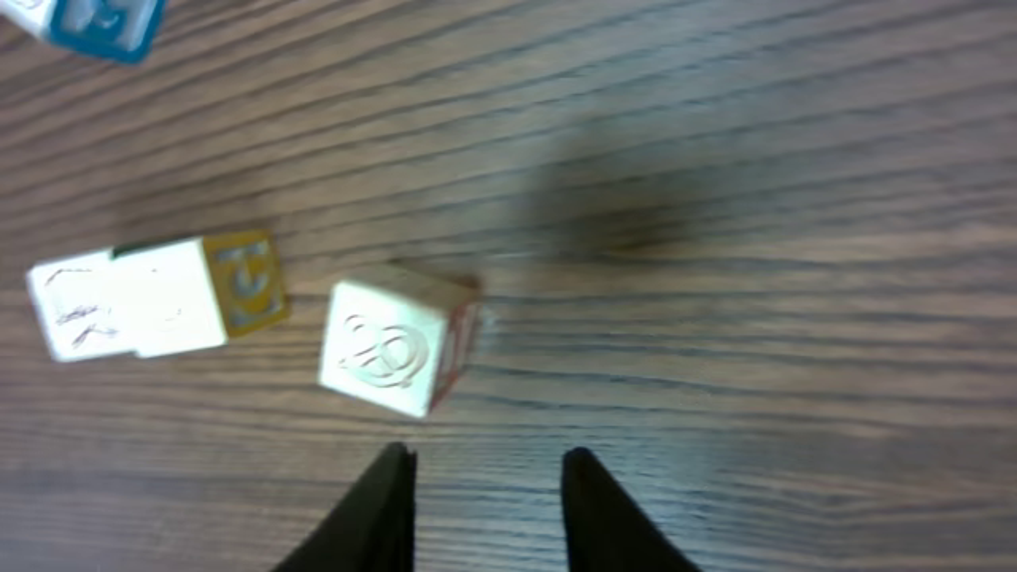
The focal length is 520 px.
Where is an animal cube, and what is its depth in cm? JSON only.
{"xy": [199, 285], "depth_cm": 13.7}
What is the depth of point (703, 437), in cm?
14.7
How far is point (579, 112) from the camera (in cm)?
13.8
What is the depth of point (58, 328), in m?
0.15
